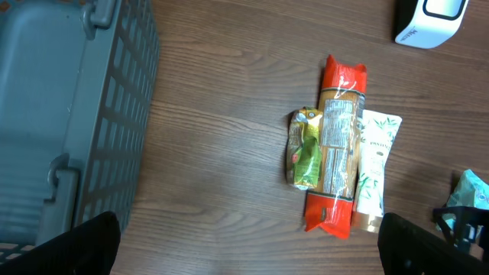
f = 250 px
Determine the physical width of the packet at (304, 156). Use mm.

~54mm

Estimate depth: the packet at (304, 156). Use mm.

~391mm

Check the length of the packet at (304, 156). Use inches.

~5.1in

